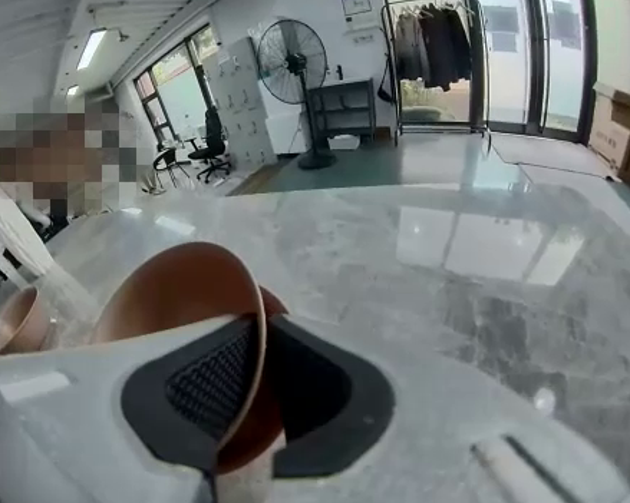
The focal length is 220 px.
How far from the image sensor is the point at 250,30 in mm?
1900

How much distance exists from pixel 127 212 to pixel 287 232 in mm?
425

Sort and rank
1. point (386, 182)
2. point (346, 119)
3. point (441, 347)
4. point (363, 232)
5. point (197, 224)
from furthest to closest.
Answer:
point (346, 119) > point (386, 182) > point (197, 224) > point (363, 232) > point (441, 347)

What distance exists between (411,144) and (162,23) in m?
4.537

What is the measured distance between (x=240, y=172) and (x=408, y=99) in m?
2.708

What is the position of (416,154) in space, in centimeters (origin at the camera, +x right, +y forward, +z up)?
(110.3, 210.1, 96.5)

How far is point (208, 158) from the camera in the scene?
3.243 metres

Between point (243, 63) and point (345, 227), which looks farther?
point (243, 63)

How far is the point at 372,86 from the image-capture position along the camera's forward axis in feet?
6.988

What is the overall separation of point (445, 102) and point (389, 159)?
1.336 m

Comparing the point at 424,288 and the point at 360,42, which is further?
the point at 360,42

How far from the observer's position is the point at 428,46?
1499 millimetres

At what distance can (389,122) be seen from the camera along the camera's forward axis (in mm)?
2422

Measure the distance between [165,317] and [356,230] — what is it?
0.200 meters

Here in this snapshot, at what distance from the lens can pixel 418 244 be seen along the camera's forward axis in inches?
8.50

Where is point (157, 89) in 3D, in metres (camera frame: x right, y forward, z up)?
(-3.532, 3.249, 3.684)

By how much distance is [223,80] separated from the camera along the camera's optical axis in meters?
2.239

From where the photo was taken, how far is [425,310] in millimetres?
169

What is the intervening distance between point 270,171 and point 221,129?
4.813 ft

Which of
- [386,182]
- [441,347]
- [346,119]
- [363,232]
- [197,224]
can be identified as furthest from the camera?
[346,119]

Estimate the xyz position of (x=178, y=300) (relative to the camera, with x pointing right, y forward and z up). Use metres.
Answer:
(-0.087, 0.125, -0.035)

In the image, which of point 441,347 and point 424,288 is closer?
point 441,347

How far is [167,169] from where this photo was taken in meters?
3.267
